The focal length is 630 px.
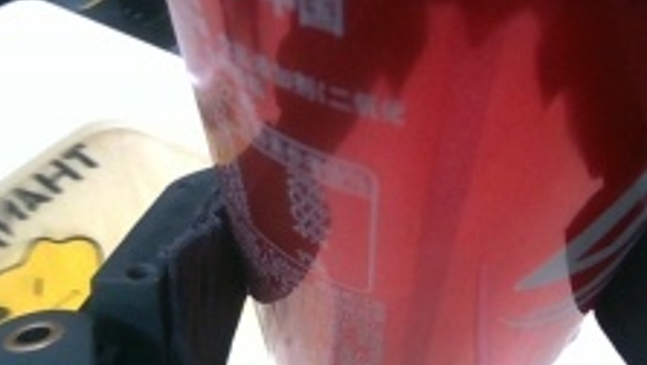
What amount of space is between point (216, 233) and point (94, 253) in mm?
236

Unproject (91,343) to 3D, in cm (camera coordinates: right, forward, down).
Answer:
(-2.3, 6.5, 1.6)

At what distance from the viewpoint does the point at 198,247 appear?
0.262 ft

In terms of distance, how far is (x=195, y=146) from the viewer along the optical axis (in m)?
0.261

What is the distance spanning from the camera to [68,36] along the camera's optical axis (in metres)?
0.568

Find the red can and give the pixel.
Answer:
(442, 149)

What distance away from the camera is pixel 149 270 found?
73mm

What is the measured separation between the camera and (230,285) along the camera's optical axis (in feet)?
0.293

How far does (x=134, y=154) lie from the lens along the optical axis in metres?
0.280

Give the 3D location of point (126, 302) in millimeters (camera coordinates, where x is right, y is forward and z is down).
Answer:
(-21, 70, 13)

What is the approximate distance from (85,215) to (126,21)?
146.6cm

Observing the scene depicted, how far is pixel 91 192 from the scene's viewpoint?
0.284 meters

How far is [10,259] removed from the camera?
0.851ft
